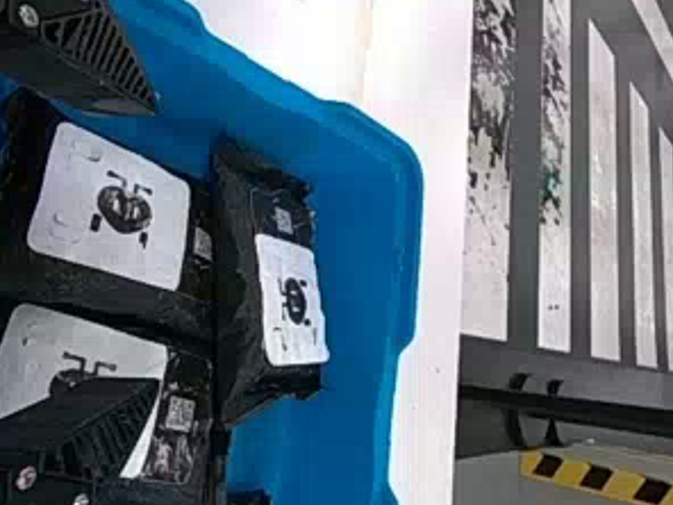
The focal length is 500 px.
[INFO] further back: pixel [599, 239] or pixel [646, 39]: Pixel [646, 39].
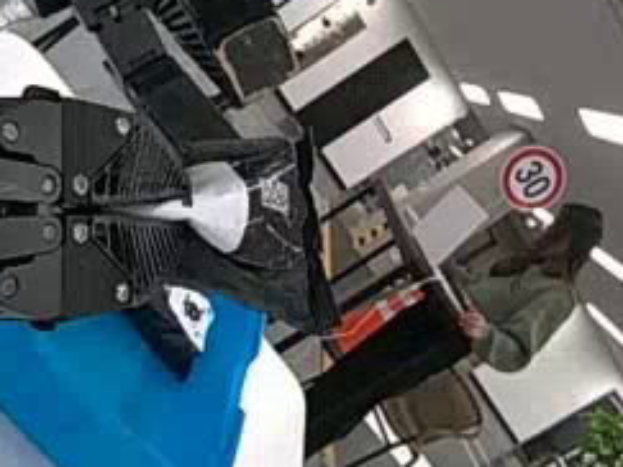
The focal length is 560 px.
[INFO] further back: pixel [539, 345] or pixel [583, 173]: Pixel [583, 173].
